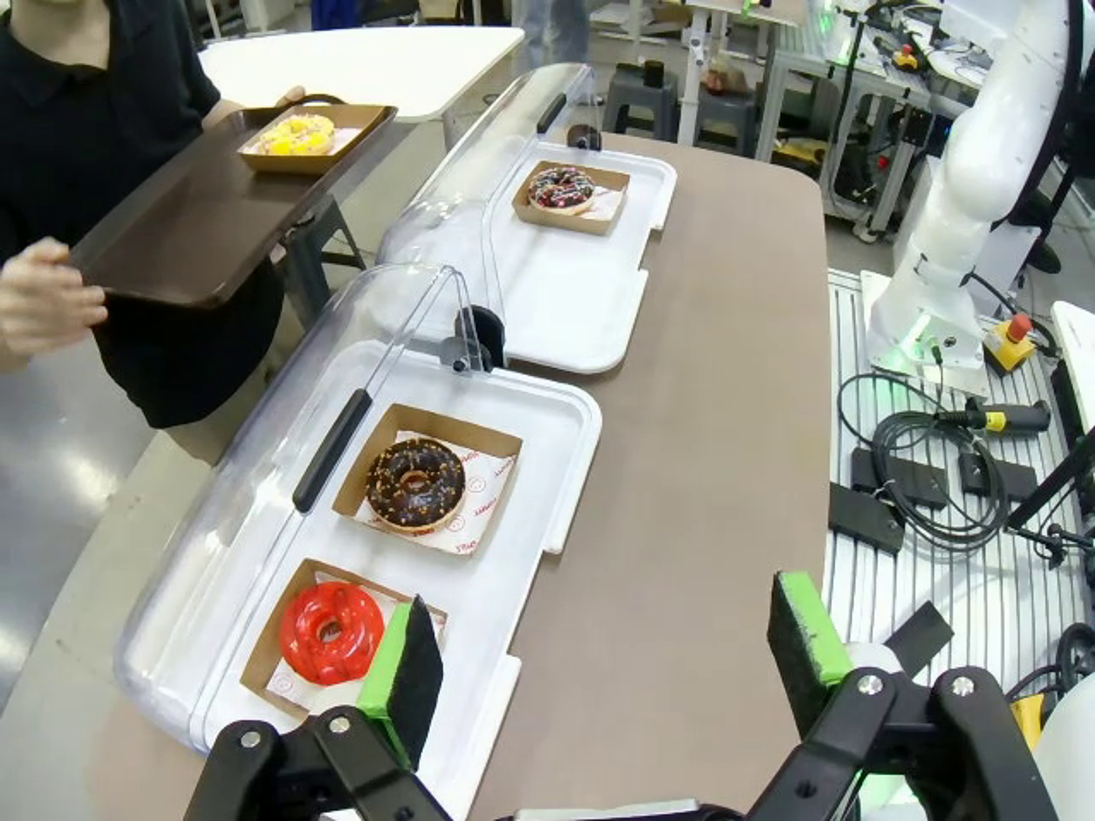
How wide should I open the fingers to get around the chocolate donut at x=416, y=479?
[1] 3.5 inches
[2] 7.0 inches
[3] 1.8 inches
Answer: [1]
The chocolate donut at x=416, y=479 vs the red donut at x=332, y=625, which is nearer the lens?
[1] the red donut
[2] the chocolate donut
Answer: [1]
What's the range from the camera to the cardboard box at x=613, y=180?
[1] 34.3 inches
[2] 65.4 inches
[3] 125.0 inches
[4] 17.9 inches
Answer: [1]
